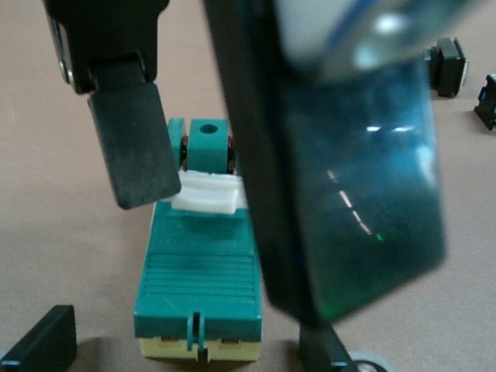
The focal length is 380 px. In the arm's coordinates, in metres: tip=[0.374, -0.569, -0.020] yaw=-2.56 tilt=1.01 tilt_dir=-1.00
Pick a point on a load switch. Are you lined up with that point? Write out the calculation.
Load switch: pixel (199, 273)
Going straight down, the gripper lands at: (187, 328)
Offset right in the picture ≈ 0.006 m
Offset up in the picture ≈ -0.002 m
Picture right, in the arm's axes = (cos(yaw), sin(yaw)) = (cos(-2.56), sin(-2.56)) = (-0.836, -0.549)
Picture up, in the arm's axes = (-sin(yaw), cos(yaw)) = (0.549, -0.836)
Move = offset right × picture right + offset up × picture up = 0.006 × (-0.836, -0.549) + (-0.002) × (0.549, -0.836) = (-0.006, -0.002) m
Goal = tip + move = (0.374, -0.569) + (-0.006, -0.002) = (0.368, -0.571) m
Length of the move = √((-0.006)² + (-0.002)²) = 0.006 m
Lined up (within 0.02 m)? 0.006 < 0.02, so yes
